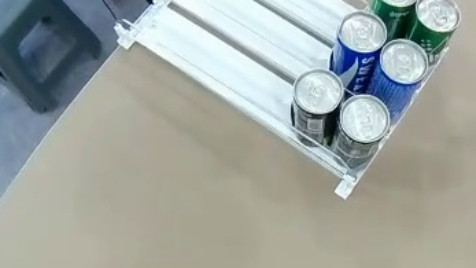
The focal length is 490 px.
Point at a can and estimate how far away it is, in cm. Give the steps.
Location: (361, 40)
Edge pixels: (336, 43), (376, 58)
Size in the image = sqrt((376 - 336)^2 + (58 - 43)^2) = 43 px
Real size: about 4.5 cm
Depth = focal length * real size / size in the image = 490 * 4.5 / 43 = 51.3 cm
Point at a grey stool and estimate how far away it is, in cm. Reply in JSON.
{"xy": [10, 0], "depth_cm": 119.0}
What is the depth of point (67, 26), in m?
1.393
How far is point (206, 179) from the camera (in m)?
0.605
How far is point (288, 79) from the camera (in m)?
0.632
